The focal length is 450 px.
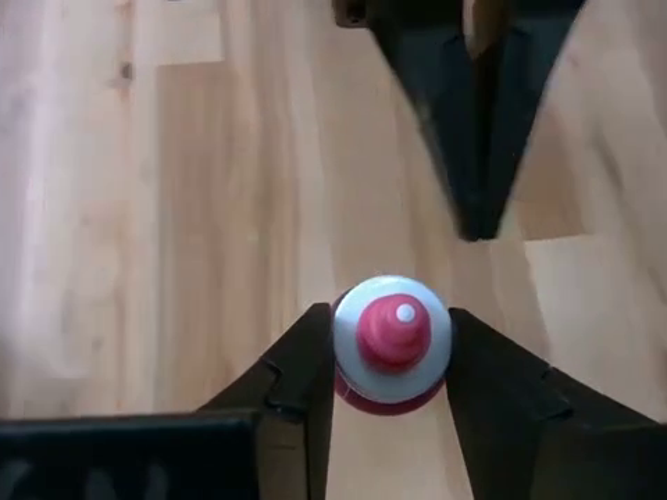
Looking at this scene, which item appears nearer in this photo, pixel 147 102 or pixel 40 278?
pixel 40 278

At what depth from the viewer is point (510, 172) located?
0.374 ft

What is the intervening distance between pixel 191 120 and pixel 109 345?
0.359 ft

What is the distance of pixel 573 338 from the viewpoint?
0.187 meters

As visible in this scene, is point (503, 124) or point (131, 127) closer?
point (503, 124)

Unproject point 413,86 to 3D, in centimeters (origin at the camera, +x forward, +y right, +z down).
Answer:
(11.3, 2.0, -4.1)

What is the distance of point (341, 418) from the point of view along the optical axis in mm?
181

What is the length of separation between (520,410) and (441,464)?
127 millimetres

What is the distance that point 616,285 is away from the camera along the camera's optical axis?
19.4 centimetres

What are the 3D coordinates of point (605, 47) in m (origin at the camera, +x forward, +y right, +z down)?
(0.231, 0.146, -0.109)

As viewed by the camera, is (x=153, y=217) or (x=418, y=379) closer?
(x=418, y=379)

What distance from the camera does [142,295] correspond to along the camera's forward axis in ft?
0.646

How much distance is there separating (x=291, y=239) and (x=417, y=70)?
110 mm

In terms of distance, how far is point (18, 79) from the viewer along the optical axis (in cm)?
23.0

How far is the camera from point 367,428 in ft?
0.586

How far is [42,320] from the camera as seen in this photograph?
0.194 meters

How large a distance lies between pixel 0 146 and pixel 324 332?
21.2 centimetres

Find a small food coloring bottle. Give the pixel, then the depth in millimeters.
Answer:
(391, 322), 90 millimeters
